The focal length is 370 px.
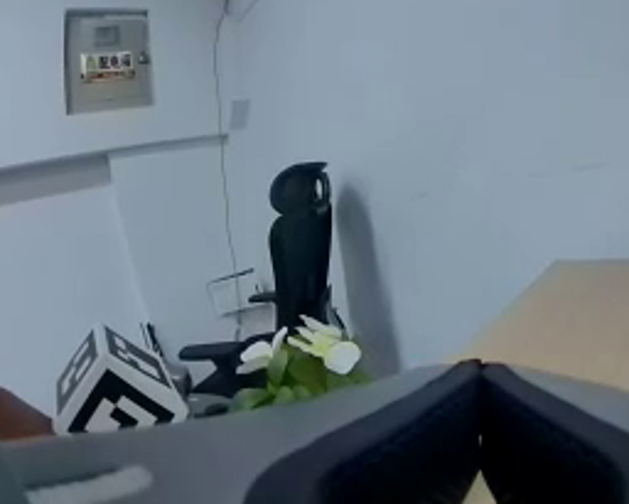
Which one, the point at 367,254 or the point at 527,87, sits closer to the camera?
the point at 527,87

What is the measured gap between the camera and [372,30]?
111.2cm

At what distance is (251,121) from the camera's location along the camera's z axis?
199.8cm

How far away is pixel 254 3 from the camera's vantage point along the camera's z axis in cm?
172.5

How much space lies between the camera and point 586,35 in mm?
558

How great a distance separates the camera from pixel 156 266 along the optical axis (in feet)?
6.599

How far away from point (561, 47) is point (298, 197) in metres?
0.910

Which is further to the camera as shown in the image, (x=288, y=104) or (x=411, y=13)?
(x=288, y=104)

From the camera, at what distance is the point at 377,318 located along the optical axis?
5.133 ft

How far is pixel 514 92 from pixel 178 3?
193.9 centimetres

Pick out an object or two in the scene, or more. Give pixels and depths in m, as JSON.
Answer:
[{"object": "plant", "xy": [300, 362], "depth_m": 0.310}]

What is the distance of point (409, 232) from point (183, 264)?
1.295 m

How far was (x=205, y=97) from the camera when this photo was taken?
2028 millimetres

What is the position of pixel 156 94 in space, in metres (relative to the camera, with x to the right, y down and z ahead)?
(-0.851, -0.751, 1.918)

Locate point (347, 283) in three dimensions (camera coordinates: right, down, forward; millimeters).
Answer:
(138, 138, 1661)

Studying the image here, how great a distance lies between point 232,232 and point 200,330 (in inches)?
21.20

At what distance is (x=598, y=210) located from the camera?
66.1cm

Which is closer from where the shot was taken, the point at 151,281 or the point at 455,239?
the point at 455,239
